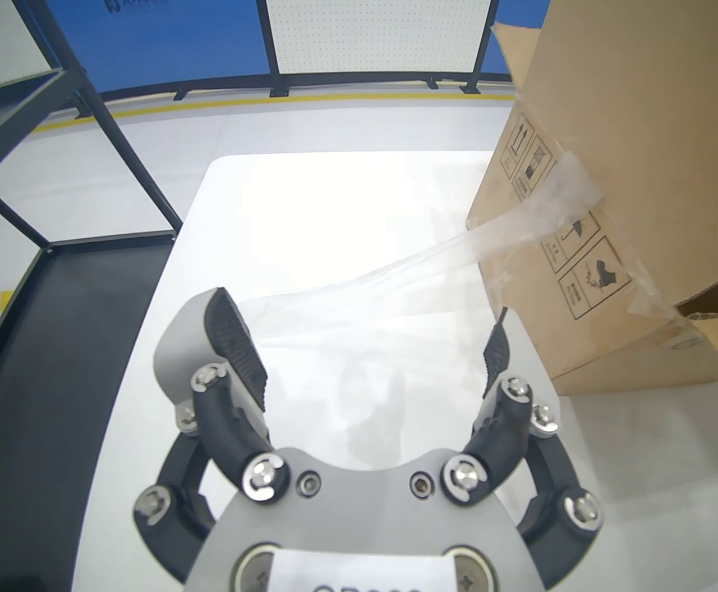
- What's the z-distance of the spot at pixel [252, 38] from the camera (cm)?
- around 165.8 cm
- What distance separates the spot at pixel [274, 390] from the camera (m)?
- around 0.249 m
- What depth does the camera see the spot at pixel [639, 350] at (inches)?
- around 5.8 in
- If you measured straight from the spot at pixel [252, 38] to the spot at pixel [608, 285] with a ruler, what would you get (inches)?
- around 96.2 in
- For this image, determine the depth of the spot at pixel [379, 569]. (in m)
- around 0.042 m
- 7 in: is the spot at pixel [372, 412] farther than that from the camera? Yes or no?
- yes
